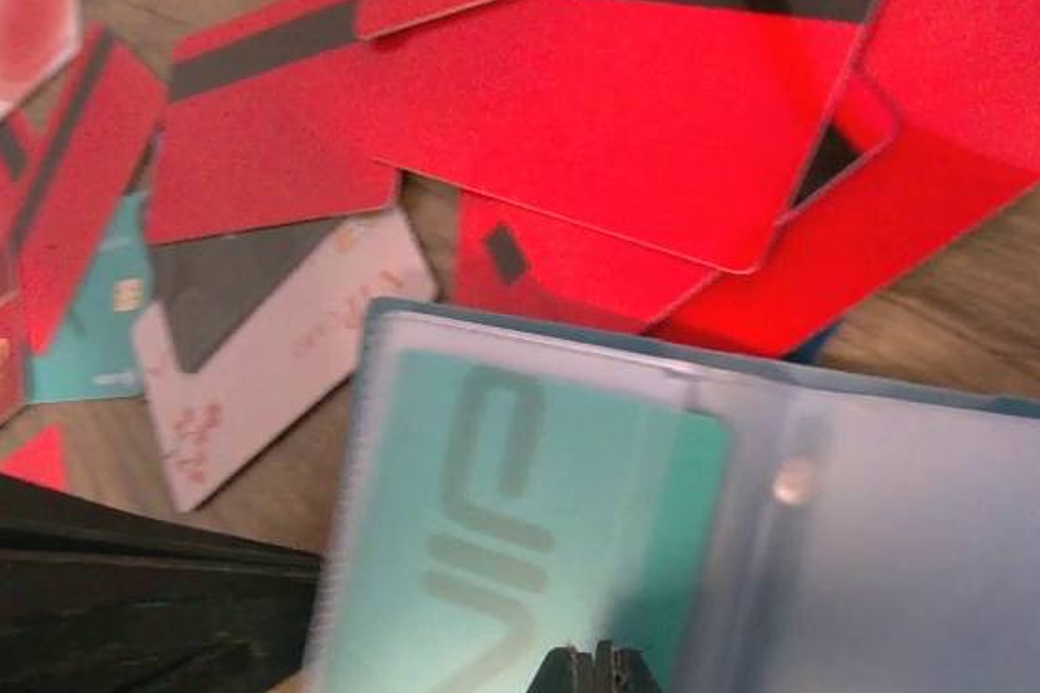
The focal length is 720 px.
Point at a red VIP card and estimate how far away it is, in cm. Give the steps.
Pixel: (96, 138)
Endpoints: (24, 305), (131, 55)
Apparent span = √((131 - 24)² + (305 - 55)²) = 272 px
Real span ≈ 8.0 cm
Depth = focal length · real span / apparent span = 720 · 8.0 / 272 = 21.2 cm
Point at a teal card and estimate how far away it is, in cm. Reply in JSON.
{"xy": [89, 366], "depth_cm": 19.1}
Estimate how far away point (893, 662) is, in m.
0.082
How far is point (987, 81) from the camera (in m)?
0.090
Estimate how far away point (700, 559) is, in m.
0.092
